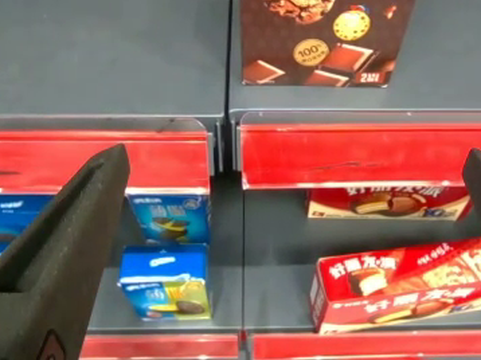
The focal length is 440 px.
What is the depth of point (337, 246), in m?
0.636
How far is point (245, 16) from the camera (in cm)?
23.6
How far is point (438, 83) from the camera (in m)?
0.281
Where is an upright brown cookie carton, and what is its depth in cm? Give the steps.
Location: (323, 8)
Edges: (241, 10), (413, 10)
Size in pixels = 413 - 241 = 172 px
Real size: about 9.1 cm
Depth = focal length * real size / size in pixels = 440 * 9.1 / 172 = 23.3 cm
